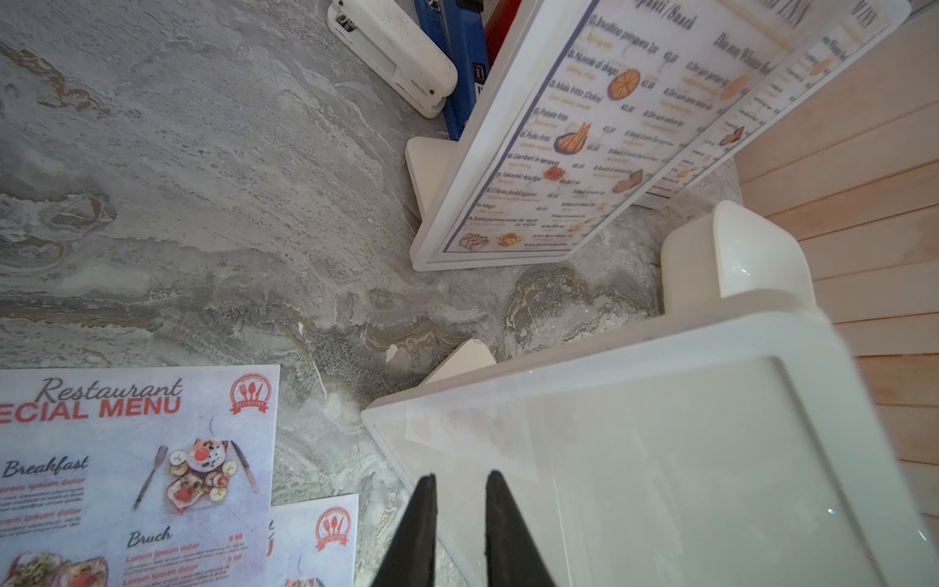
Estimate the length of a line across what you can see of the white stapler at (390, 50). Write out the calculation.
Actual size ≈ 4.6 cm
Endpoints: (373, 70), (416, 24)
Size in pixels = sqrt((416 - 373)^2 + (70 - 24)^2) = 63 px
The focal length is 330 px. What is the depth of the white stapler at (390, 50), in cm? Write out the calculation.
Depth = focal length * actual size / size in pixels = 330 * 4.6 / 63 = 24.1 cm
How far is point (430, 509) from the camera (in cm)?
8.2
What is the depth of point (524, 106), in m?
0.148
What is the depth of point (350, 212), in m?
0.239
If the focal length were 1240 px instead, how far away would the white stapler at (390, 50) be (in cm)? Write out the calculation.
Depth = focal length * actual size / size in pixels = 1240 * 4.6 / 63 = 90.5 cm
